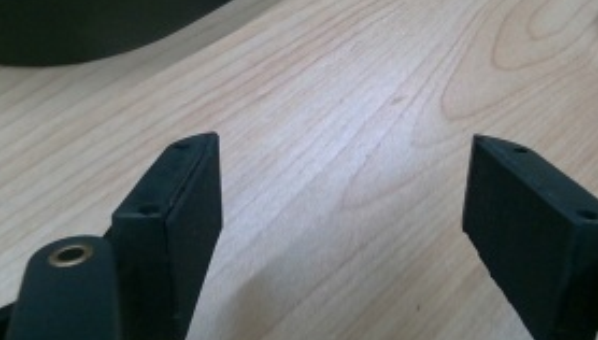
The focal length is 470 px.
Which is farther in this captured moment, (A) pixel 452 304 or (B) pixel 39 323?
(A) pixel 452 304

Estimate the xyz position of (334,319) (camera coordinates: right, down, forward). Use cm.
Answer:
(0.9, 3.6, 11.6)

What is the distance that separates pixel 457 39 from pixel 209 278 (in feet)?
0.38

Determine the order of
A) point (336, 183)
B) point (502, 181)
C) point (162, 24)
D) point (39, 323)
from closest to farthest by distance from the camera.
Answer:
point (39, 323), point (502, 181), point (336, 183), point (162, 24)

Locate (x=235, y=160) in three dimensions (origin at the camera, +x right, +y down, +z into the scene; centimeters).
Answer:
(-1.9, -0.3, 14.0)

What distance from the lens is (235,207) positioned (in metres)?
0.13

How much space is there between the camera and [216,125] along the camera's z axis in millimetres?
147

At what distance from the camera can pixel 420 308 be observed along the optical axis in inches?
4.60

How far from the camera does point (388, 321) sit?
0.12 m

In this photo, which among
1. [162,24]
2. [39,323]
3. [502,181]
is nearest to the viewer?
[39,323]

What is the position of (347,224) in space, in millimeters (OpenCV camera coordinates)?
(13, 15, 129)

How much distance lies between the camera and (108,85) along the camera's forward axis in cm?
15.7

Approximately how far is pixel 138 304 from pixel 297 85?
9.9 centimetres

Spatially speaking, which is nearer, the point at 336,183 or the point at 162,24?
the point at 336,183

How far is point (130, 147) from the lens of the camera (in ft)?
0.47

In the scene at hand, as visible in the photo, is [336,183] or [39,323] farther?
[336,183]

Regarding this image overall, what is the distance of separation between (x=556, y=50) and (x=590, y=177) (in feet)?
0.17

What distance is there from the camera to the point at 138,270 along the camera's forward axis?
0.07 m

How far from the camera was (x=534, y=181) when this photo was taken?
79 millimetres

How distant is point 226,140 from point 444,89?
7.3 centimetres

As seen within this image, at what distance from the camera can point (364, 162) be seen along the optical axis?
13.9cm

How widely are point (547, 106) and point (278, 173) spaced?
0.09m

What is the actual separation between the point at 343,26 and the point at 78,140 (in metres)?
0.10
